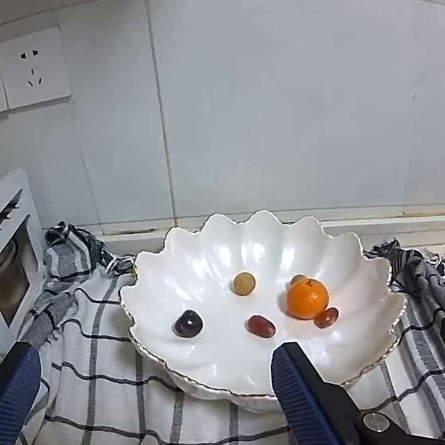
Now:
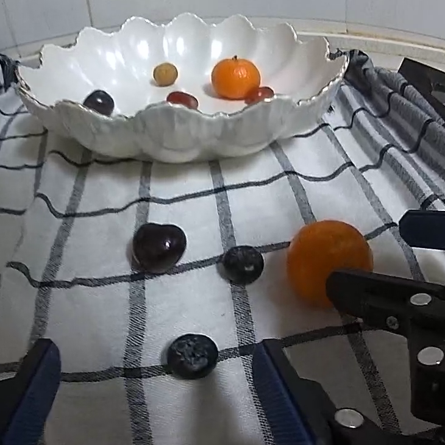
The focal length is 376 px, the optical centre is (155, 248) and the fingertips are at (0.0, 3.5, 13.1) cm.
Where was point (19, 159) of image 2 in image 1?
[118, 368]
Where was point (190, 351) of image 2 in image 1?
out of view
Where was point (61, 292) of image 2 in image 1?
out of view
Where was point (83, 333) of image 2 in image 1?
out of view
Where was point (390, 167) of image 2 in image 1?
[425, 394]
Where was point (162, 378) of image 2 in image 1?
out of view
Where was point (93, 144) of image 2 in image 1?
[192, 392]
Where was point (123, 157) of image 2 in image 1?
[215, 399]
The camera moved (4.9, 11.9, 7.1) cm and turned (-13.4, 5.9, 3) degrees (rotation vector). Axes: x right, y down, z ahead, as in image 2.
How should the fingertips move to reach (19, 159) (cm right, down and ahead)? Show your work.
Same point in image 1: (118, 368)
Lens distortion: too large to triangulate
Depth ≈ 31.5 cm
Right of the camera ≈ -12.2 cm
Down from the camera ≈ -8.0 cm
From the fingertips = (right, down, depth) - fingertips = (-12.2, -8.0, 31.5) - (0.0, 3.5, 13.1) = (-12.2, -11.5, 18.4) cm
Would closing now pinch that exact spot? no
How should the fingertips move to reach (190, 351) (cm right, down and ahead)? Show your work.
Same point in image 1: out of view, so can't triangulate
Depth ≈ 15.8 cm
Right of the camera ≈ 1.5 cm
Down from the camera ≈ 4.5 cm
From the fingertips = (right, down, depth) - fingertips = (1.5, 4.5, 15.8) - (0.0, 3.5, 13.1) = (1.5, 1.0, 2.7) cm
Would closing now pinch that exact spot? no
